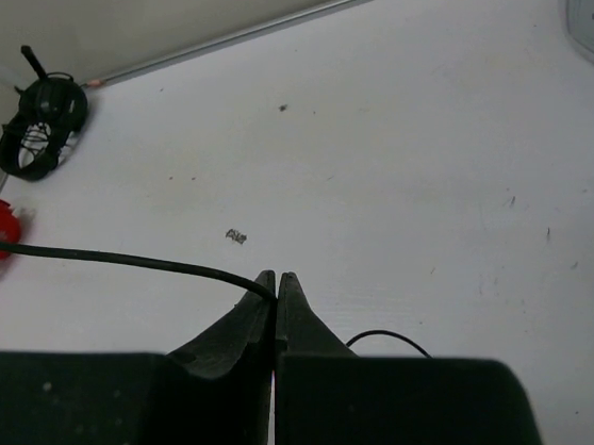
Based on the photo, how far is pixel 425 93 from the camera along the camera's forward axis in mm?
417

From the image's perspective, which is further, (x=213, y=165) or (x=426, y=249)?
(x=213, y=165)

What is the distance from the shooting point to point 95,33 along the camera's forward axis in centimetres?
70.8

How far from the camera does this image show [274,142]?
0.482 m

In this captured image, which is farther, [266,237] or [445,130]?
[266,237]

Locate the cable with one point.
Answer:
(105, 258)

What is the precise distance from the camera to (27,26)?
720 mm

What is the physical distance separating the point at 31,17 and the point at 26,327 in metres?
0.519

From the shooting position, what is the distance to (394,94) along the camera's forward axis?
433 millimetres

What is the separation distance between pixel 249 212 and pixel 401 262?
0.177m

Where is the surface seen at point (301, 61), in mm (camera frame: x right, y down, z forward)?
(6, -202, 525)

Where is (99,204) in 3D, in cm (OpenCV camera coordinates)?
(-27.8, -2.5, 58.4)

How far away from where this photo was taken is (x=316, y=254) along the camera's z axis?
1.275 feet

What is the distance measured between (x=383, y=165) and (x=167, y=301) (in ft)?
0.871

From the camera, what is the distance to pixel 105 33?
704 mm

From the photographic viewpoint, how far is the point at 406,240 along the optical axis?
356 millimetres

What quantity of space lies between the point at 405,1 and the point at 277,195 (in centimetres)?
27.7

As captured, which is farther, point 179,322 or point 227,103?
point 227,103
